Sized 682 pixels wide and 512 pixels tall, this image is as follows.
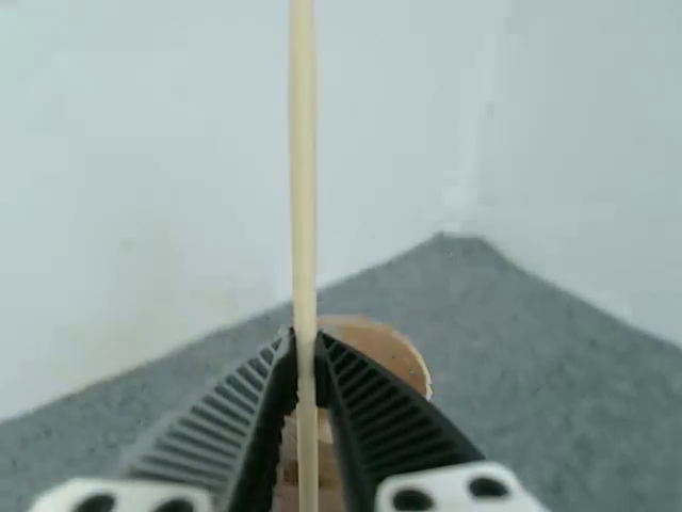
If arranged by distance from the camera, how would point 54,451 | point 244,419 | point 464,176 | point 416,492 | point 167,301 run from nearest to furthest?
point 416,492 < point 244,419 < point 54,451 < point 167,301 < point 464,176

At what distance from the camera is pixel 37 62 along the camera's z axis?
303mm

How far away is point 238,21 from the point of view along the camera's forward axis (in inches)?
14.78

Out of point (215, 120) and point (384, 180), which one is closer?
point (215, 120)

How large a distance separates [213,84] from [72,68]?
0.335 ft

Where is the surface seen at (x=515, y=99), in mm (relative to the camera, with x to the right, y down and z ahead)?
(214, -190, 590)

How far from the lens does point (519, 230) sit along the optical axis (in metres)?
0.642

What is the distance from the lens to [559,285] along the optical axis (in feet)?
2.027

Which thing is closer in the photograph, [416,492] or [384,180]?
[416,492]

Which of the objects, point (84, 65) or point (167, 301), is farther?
point (167, 301)

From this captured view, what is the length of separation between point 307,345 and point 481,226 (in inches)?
23.69

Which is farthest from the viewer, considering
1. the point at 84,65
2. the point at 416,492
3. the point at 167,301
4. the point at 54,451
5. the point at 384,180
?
the point at 384,180

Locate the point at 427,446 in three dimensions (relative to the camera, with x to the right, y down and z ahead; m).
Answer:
(0.015, 0.034, 0.085)

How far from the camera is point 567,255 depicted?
1.956ft

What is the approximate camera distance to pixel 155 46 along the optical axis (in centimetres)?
34.4

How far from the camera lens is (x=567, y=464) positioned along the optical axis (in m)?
0.396

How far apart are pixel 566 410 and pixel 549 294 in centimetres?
19.0

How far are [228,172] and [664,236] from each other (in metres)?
0.444

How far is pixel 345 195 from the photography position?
0.543 m

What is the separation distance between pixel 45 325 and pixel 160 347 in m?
0.110

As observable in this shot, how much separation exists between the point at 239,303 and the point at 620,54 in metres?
0.464

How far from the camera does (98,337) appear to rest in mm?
420

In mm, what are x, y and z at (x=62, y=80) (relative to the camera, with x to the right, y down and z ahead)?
(-182, -114, 316)
